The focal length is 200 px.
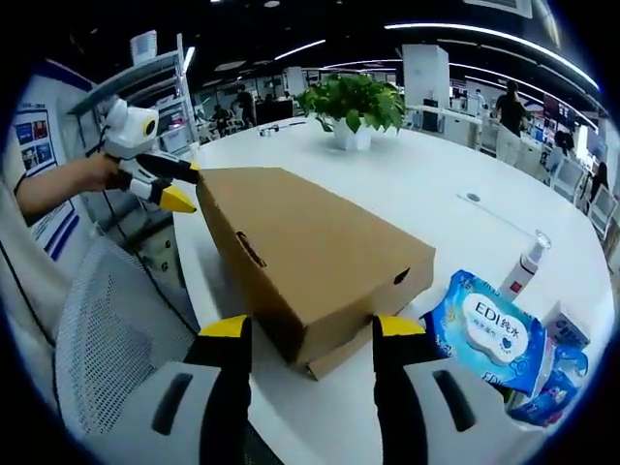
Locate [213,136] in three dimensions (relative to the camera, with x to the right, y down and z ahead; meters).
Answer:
(-2.599, -2.484, 4.595)

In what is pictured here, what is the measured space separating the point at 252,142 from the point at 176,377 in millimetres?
1135

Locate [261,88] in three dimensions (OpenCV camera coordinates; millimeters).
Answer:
(-1531, -4305, 5039)

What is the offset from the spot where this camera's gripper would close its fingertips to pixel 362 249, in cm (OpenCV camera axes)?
(2.2, -4.2, 0.1)

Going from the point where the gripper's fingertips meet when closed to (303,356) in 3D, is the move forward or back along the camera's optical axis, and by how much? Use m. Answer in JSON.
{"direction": "back", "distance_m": 0.043}

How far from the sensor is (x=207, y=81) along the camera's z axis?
4.336m

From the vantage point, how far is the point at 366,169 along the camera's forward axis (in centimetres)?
54.8

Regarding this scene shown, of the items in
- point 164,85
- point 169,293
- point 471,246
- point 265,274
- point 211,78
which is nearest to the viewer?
point 265,274

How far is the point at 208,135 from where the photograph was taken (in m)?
4.479

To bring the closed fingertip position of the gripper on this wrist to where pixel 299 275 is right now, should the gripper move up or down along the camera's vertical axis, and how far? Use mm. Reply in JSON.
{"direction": "up", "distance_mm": 31}

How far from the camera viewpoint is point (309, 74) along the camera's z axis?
4.898 metres

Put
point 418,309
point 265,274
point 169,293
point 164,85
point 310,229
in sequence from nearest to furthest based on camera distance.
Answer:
point 265,274
point 310,229
point 418,309
point 169,293
point 164,85

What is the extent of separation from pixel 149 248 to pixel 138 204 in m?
0.458

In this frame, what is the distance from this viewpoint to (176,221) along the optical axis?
45.0cm

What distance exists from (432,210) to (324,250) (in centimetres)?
34.3

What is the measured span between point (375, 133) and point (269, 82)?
19.412 ft

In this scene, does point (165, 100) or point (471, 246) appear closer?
point (471, 246)

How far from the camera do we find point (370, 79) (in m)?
0.512

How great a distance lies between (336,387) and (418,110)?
4.621 meters

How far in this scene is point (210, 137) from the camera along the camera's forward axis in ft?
14.852

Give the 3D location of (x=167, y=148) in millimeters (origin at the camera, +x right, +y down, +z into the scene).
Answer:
(-1548, -866, 1669)

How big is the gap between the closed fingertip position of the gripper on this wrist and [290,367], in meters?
0.111

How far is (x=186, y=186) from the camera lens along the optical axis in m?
0.642

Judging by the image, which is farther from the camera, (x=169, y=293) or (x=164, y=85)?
(x=164, y=85)

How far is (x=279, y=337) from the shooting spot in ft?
0.312

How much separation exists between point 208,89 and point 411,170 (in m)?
6.589

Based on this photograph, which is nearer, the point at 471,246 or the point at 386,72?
the point at 471,246
